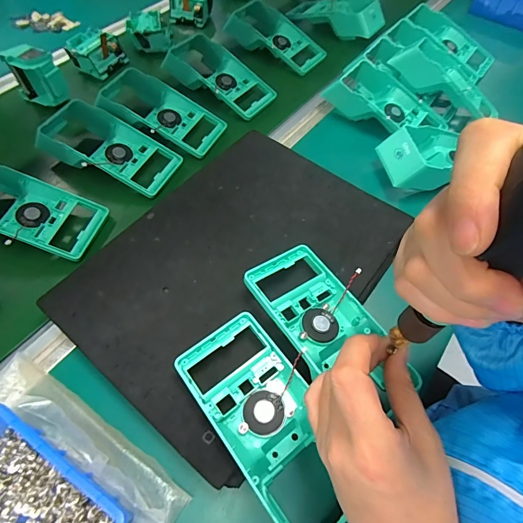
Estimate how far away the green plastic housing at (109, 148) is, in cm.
47.7
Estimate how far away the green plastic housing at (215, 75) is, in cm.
57.7
